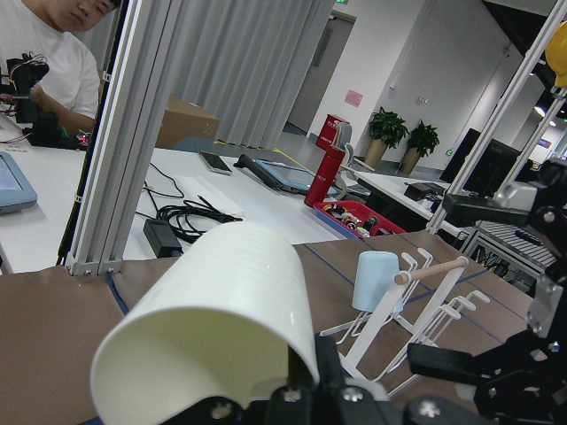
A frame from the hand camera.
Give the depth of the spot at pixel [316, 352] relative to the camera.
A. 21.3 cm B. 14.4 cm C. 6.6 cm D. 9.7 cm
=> B
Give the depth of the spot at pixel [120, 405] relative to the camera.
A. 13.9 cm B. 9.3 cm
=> A
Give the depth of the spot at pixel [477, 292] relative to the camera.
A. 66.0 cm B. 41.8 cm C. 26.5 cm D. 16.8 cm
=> A
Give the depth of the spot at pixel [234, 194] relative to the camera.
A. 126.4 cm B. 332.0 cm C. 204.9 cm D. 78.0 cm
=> A
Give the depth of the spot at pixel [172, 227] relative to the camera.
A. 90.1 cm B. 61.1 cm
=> A
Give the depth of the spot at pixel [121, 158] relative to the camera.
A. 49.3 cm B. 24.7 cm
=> A
